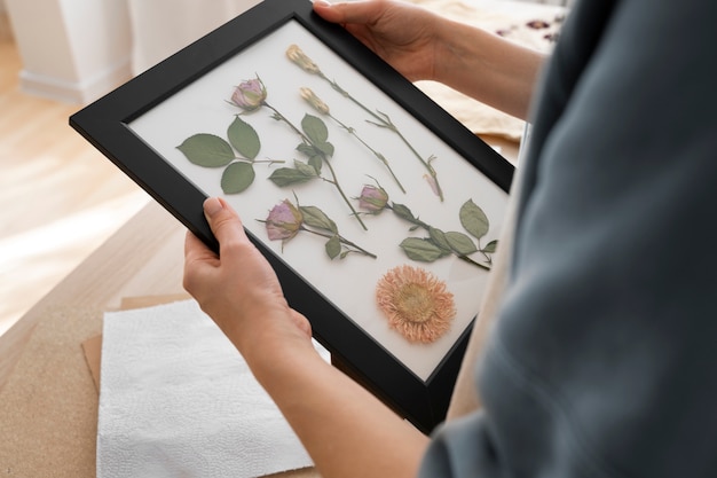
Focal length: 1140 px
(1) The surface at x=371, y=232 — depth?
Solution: 87.5 cm from the camera.
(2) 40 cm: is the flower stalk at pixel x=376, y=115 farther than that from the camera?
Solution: yes
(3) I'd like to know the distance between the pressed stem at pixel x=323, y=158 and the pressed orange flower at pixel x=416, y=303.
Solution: It's about 13.6 cm.
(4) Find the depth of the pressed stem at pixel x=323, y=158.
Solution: 89.3 cm or so.
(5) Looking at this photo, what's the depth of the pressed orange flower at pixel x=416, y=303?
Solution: I'd estimate 85.8 cm.
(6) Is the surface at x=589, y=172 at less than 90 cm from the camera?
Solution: yes
